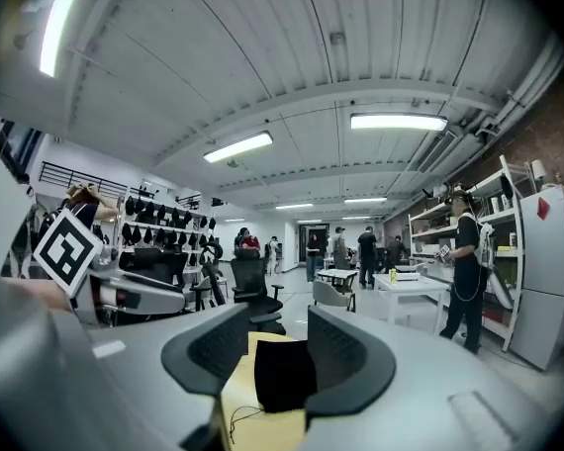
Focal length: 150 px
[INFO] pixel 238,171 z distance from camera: 3.32 m.
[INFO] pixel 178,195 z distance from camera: 7.12 m.
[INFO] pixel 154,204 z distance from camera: 2.04 m.
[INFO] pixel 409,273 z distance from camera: 1.25 m.
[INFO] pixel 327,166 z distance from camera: 3.04 m.
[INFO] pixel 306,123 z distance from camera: 1.89 m.
